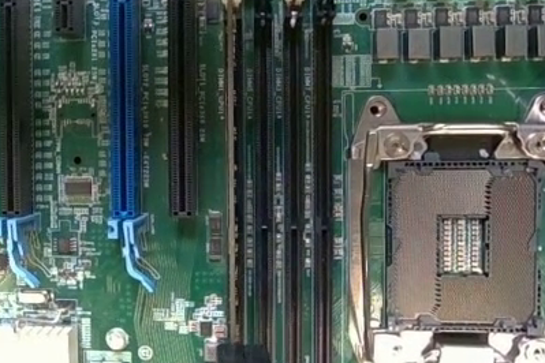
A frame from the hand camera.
Q: Rotating the image by a half turn, which half holds the square processor socket seen at (463, 220), right or left?
A: left
Q: Stitching this image onto the right end of a panorama, would the square processor socket seen at (463, 220) sit nearer the stitch line than the far edge?
A: no
